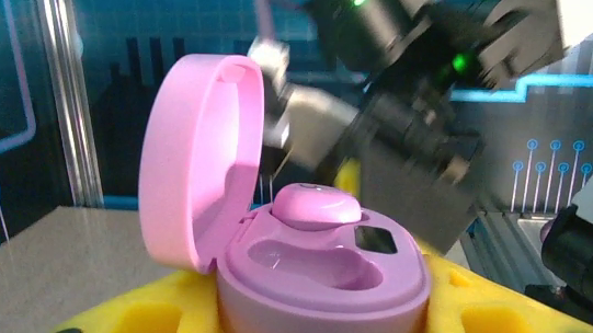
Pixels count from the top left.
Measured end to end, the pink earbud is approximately 18 millimeters.
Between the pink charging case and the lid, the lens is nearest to the pink charging case.
